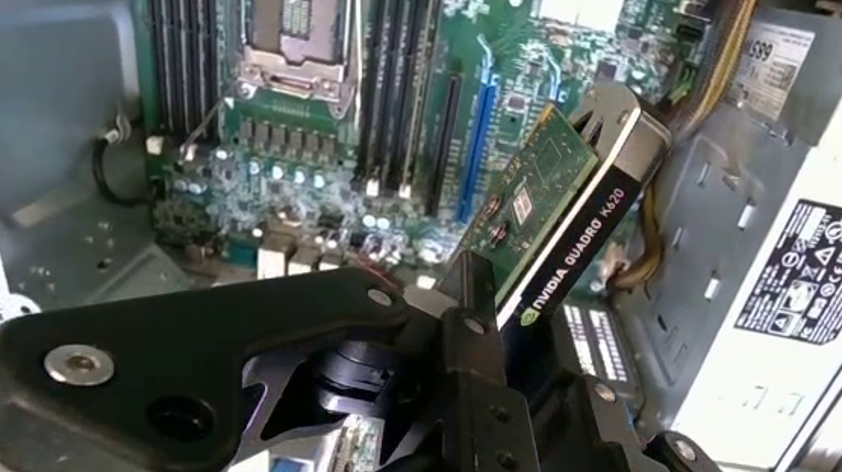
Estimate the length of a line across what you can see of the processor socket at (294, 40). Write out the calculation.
True size ~ 6.3 cm
Opposite edges: (244, 40), (352, 40)
Size in the image = 352 - 244 = 108 px
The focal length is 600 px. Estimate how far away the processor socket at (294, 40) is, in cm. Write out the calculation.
Depth = focal length * true size / size in the image = 600 * 6.3 / 108 = 35.0 cm
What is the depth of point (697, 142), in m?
0.343
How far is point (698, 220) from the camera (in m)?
0.325
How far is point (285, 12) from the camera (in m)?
0.337
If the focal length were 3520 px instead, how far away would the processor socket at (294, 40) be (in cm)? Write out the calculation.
Depth = focal length * true size / size in the image = 3520 * 6.3 / 108 = 205.3 cm
